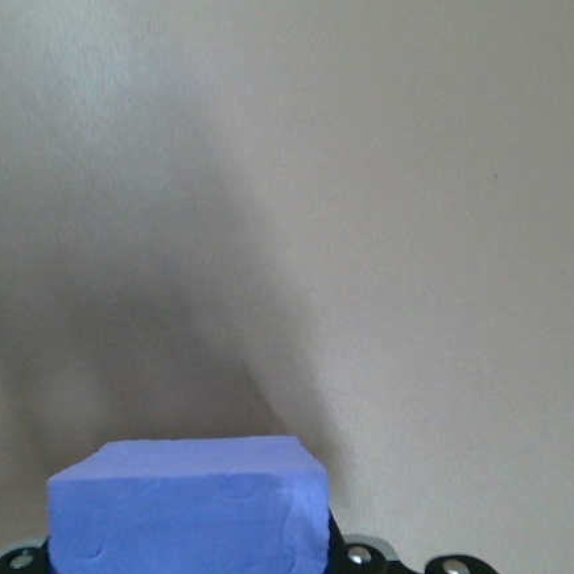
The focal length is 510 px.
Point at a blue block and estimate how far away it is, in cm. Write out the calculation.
Position in the image: (178, 535)
Opposite edges: (50, 535), (327, 535)
Apparent size = 327 − 50 = 277 px
Real size ≈ 5.8 cm
Distance from the camera = focal length × real size / apparent size = 510 × 5.8 / 277 = 10.7 cm
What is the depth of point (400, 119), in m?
0.194
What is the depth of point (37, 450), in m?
0.176
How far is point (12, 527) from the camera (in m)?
0.173
